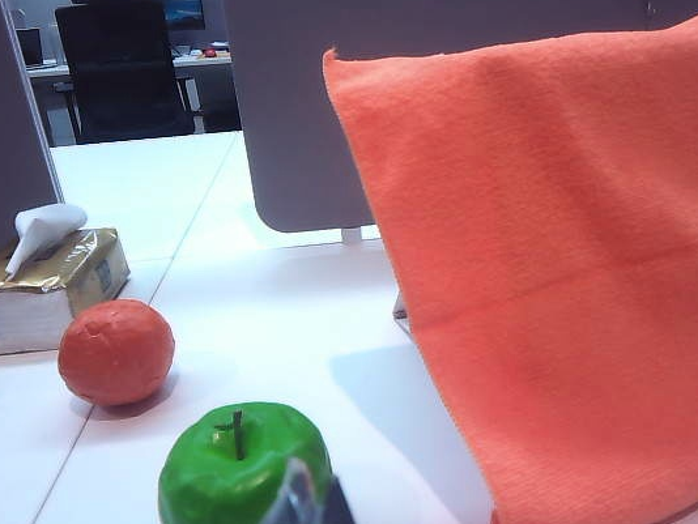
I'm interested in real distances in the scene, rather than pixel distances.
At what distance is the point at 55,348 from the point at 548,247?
0.413 m

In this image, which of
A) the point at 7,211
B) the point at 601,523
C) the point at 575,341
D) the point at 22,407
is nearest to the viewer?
the point at 601,523

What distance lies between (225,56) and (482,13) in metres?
3.199

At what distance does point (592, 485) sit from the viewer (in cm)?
27.5

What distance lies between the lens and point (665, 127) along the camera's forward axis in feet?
1.005

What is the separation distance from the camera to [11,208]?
63.1 centimetres

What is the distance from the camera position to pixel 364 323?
1.652 feet

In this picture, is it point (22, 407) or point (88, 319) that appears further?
point (22, 407)

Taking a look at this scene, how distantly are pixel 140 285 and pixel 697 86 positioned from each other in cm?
51.3

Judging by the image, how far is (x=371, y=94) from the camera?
291 mm

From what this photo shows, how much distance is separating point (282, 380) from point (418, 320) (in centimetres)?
17.6

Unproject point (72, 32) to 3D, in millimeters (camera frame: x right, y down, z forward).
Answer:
(-1287, -1074, 2832)

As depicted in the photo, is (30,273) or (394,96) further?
(30,273)

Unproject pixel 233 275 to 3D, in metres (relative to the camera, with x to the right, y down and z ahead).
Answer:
(-0.120, 0.014, 0.620)

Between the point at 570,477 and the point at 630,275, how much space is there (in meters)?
0.106

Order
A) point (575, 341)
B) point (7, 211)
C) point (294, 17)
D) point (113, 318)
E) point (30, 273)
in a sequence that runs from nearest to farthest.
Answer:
1. point (575, 341)
2. point (113, 318)
3. point (30, 273)
4. point (294, 17)
5. point (7, 211)

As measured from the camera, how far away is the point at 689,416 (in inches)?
11.75

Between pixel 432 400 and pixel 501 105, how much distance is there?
20.4 centimetres

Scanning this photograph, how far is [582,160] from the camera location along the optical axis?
29.3cm

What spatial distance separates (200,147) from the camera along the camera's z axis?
47.20 inches

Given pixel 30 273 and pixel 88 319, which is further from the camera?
pixel 30 273

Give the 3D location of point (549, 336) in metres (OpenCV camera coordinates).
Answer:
(0.101, 0.038, 0.296)

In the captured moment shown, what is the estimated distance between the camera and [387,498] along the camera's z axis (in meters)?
0.324
